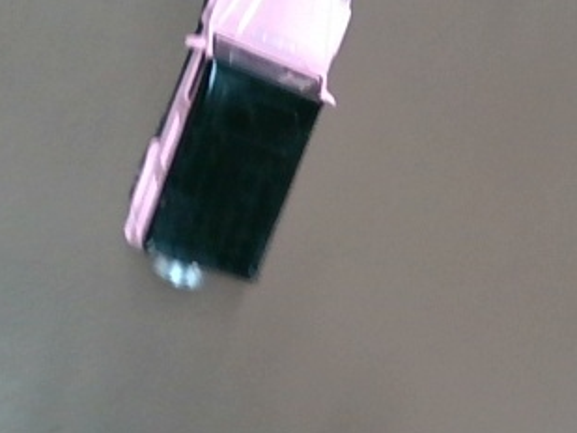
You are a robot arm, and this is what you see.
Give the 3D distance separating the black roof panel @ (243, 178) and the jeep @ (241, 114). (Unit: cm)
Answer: around 2.3 cm
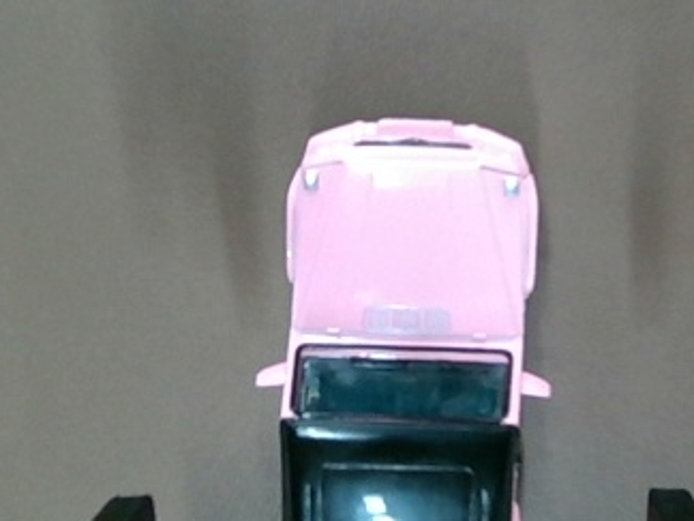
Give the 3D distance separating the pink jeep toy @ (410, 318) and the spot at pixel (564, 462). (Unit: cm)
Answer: around 7.2 cm
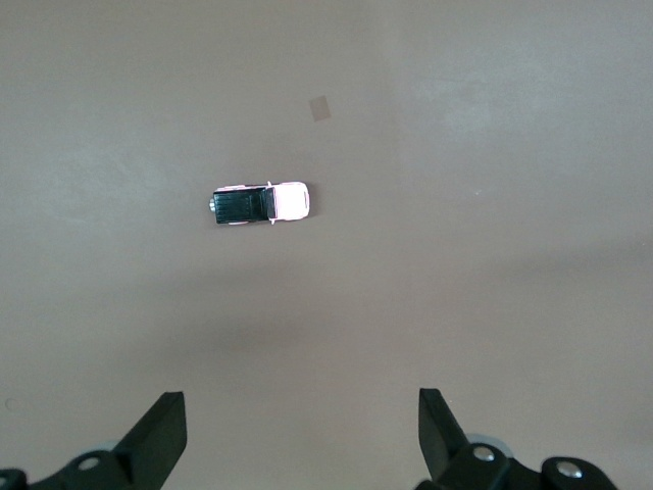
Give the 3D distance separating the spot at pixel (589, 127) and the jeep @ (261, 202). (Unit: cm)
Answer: around 44.6 cm
